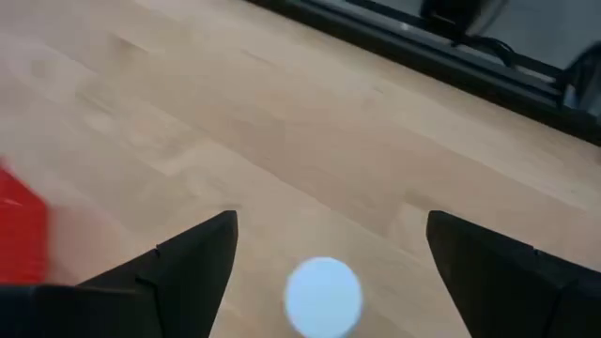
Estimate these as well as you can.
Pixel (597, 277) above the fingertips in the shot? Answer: No.
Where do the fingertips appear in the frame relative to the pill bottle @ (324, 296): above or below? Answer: In the frame, the fingertips are above the pill bottle @ (324, 296).
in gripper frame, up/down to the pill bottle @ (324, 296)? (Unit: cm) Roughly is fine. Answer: On the wrist cam picture, the pill bottle @ (324, 296) is away from where the fingers aim, vertically, by 9 centimeters down.
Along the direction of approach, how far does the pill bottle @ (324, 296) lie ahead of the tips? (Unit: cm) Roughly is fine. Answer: The along-axis distance from the fingertips to the pill bottle @ (324, 296) works out to 6 centimeters.
